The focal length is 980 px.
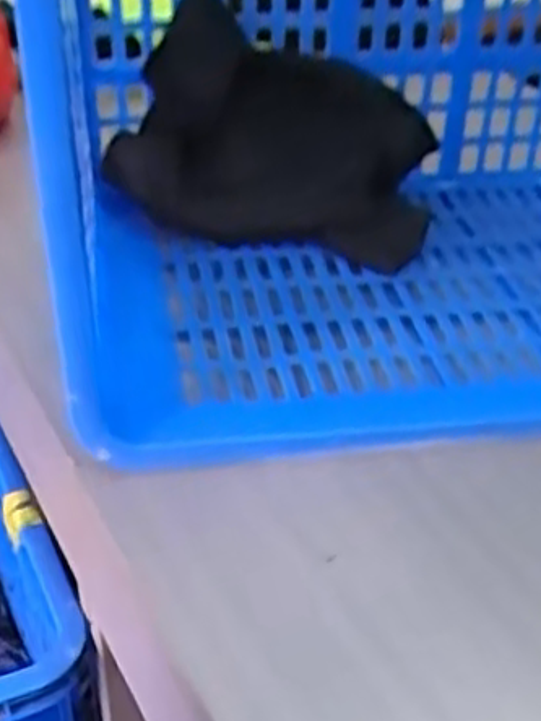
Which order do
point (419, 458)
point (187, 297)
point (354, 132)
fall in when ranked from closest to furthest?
point (419, 458) < point (187, 297) < point (354, 132)

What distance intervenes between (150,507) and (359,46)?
0.390 metres

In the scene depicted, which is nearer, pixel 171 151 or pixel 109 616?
pixel 109 616

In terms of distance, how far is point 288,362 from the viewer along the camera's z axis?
60.3 centimetres

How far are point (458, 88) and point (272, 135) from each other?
164mm

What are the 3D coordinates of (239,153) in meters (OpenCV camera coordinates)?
(-0.022, -0.140, 0.690)

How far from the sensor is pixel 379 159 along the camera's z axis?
77.1 centimetres

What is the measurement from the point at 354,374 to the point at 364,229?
0.151m

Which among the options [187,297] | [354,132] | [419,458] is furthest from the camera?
[354,132]

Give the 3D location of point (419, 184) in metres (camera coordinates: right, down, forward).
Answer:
(0.115, -0.135, 0.786)

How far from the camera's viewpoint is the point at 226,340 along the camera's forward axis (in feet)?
2.044

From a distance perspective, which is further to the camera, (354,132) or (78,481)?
(354,132)

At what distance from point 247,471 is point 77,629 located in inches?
6.94

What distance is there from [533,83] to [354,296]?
0.805 feet

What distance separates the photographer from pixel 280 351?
61.2 centimetres

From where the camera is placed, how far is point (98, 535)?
22.39 inches

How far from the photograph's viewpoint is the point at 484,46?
2.493ft

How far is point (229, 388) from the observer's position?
0.590 metres

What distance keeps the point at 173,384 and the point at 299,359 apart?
3.16 inches

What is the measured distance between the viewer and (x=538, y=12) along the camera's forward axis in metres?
0.758

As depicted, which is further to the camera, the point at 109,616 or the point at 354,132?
the point at 354,132

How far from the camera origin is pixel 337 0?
28.69 inches

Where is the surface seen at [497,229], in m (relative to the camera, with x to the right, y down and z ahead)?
(0.171, -0.097, 0.762)
